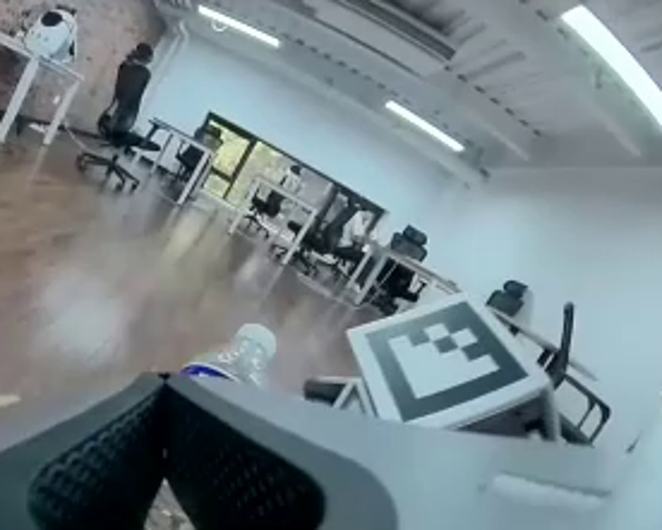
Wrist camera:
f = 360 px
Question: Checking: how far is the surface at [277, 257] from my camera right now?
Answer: Approx. 4.36 metres.

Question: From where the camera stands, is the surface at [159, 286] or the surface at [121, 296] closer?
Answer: The surface at [121, 296].

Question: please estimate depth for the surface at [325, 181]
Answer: Approx. 5.31 metres.

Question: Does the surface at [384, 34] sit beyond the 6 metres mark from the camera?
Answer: No.

